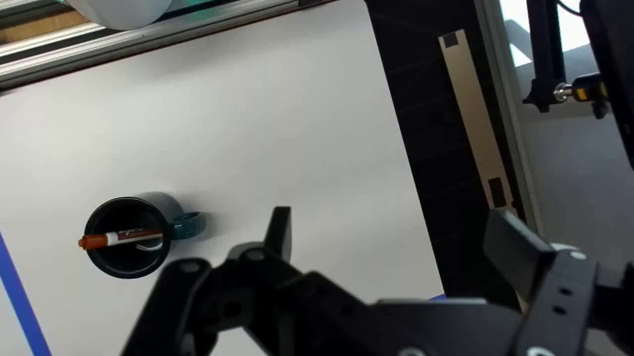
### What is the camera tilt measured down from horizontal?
82 deg

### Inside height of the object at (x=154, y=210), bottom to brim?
0.079 metres

